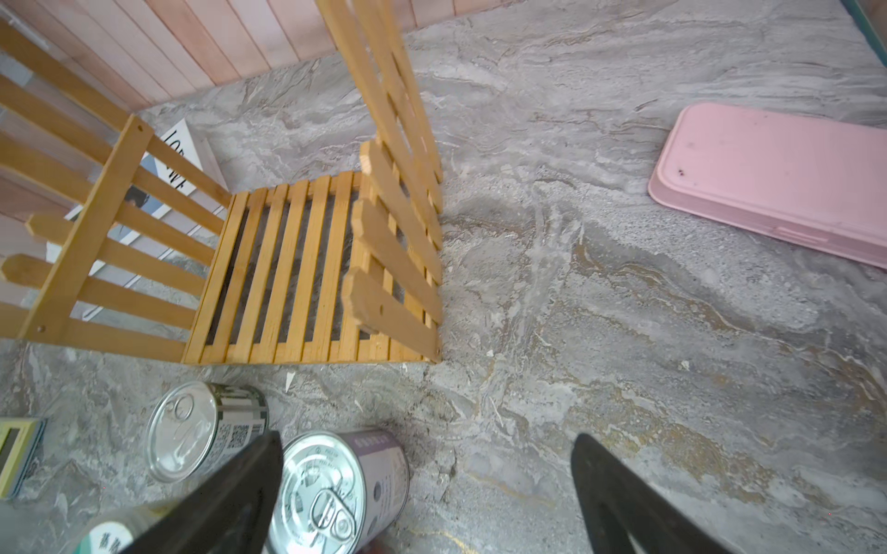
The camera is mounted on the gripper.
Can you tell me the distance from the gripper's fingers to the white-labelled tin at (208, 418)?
approximately 25.9 cm
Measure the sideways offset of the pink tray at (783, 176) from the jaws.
right: 26.6 cm
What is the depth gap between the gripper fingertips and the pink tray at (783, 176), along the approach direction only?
approximately 17.7 cm
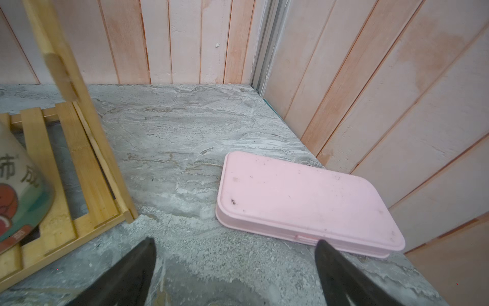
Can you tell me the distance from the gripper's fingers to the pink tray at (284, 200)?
approximately 11.0 cm
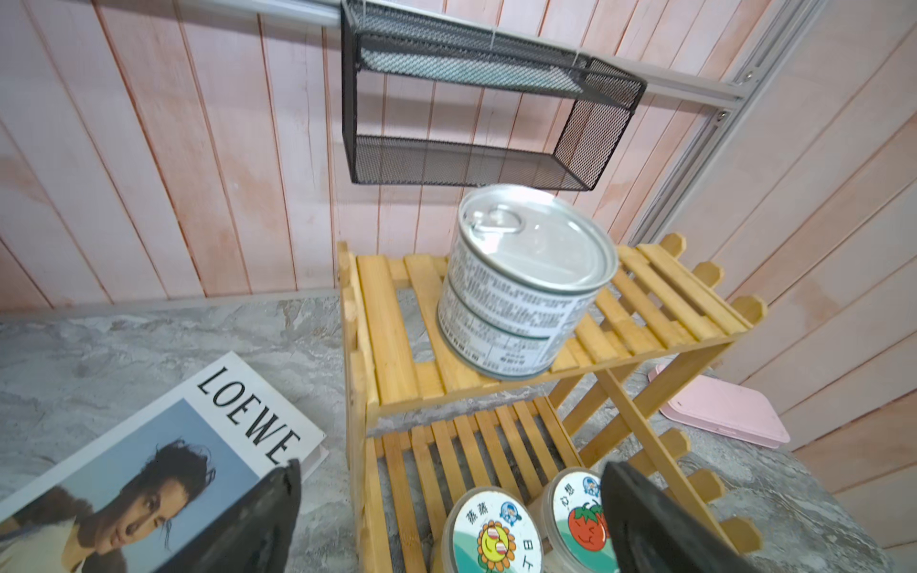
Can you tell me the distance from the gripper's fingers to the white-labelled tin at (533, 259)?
approximately 7.9 cm
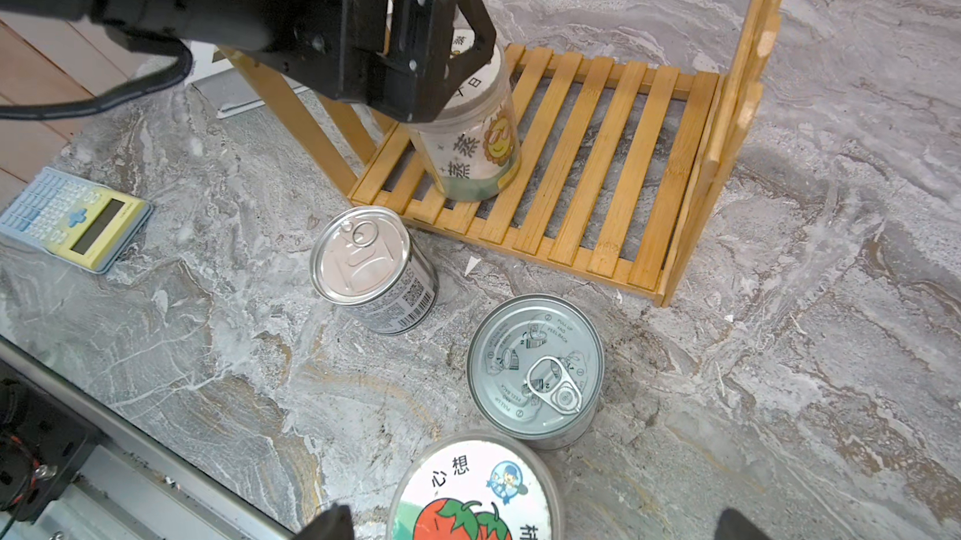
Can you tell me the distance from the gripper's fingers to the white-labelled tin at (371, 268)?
approximately 22.8 cm
